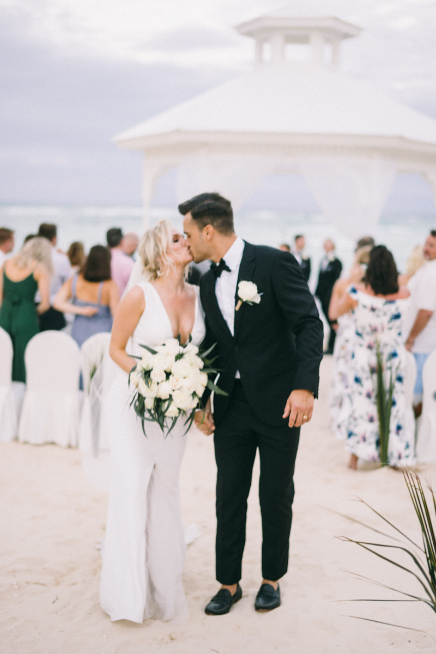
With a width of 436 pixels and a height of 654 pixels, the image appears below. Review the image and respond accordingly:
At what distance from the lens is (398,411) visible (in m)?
4.87

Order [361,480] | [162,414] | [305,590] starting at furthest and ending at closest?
[361,480], [305,590], [162,414]

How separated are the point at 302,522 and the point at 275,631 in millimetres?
1267

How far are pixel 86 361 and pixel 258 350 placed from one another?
264 cm

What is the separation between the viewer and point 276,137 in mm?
8305

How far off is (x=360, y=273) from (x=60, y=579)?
3.53 meters

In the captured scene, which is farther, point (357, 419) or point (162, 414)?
point (357, 419)

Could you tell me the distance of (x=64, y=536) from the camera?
3.63 meters

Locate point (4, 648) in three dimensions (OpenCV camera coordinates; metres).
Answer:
(-0.94, 1.41, 2.50)

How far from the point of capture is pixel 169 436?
2.74 metres

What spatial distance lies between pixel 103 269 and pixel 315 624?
12.2 ft

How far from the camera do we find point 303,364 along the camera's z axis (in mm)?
2498

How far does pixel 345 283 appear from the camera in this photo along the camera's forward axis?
5629 millimetres

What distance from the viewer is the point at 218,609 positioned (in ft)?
9.17

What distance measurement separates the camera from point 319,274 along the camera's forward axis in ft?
33.0

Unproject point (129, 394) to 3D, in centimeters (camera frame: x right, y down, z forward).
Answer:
(-43, 33, 275)

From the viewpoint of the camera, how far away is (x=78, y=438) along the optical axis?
205 inches

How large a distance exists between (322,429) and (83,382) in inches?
100

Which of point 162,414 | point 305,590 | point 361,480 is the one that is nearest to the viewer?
point 162,414

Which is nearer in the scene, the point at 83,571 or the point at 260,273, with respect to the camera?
the point at 260,273

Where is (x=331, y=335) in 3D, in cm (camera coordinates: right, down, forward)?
(195, 14, 976)

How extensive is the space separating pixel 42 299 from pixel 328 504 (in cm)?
339
